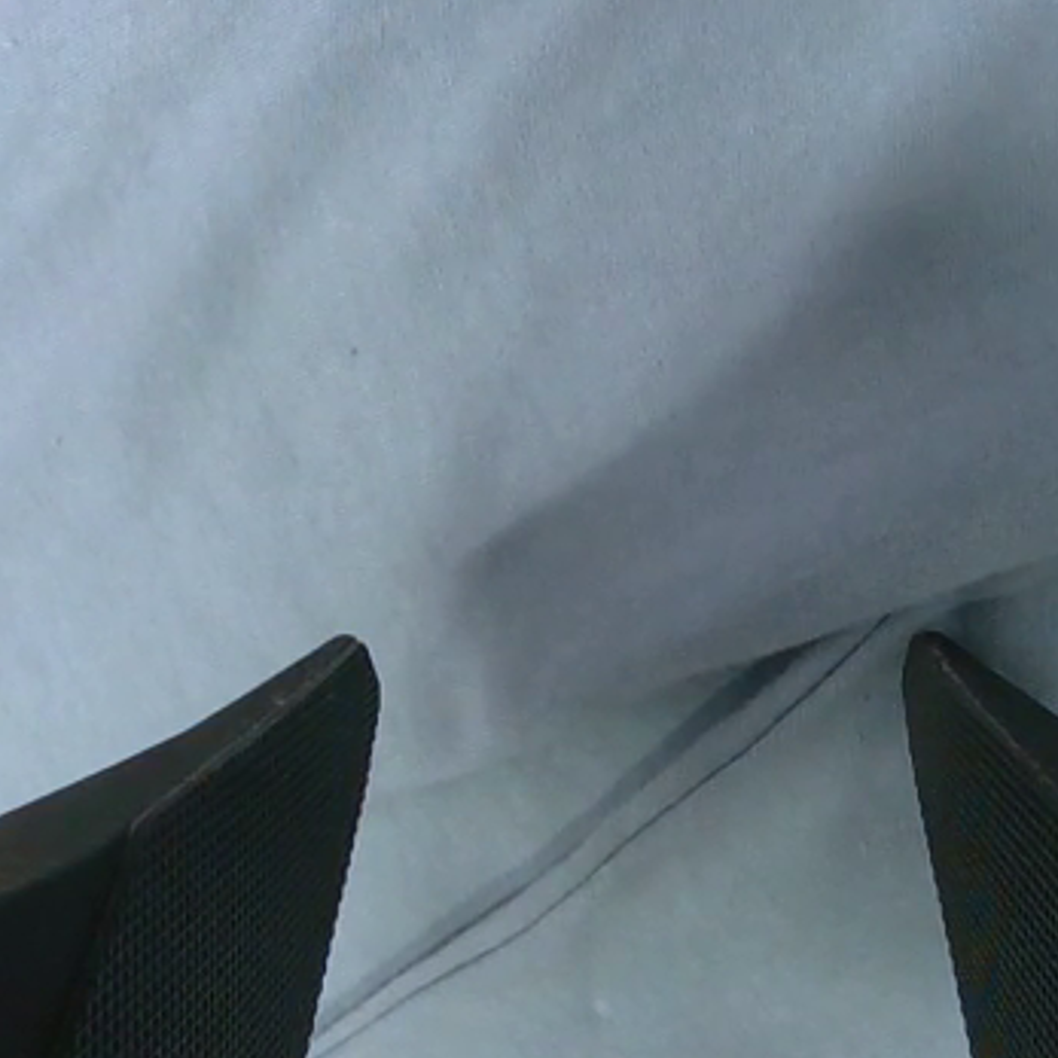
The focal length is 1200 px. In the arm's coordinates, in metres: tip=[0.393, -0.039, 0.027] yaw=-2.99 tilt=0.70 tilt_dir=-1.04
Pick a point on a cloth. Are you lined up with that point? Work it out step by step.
Cloth: pixel (623, 248)
Where the gripper would land if lowered vertically: (667, 630)
Gap right in the image ≈ -0.004 m
Gap up in the image ≈ 0.050 m
Image right, in the arm's axes = (cos(yaw), sin(yaw)) = (cos(-2.99), sin(-2.99)) = (-0.989, -0.151)
Image up, in the arm's axes = (-sin(yaw), cos(yaw)) = (0.151, -0.989)
Move = gap right × image right + gap up × image up = -0.004 × (-0.989, -0.151) + 0.050 × (0.151, -0.989) = (0.012, -0.049) m
Target = tip + move = (0.393, -0.039) + (0.012, -0.049) = (0.405, -0.088) m
Distance to move = √(0.012² + (-0.049)²) = 0.050 m
Lined up (within 0.02 m)? 0.050 ≥ 0.02, so no
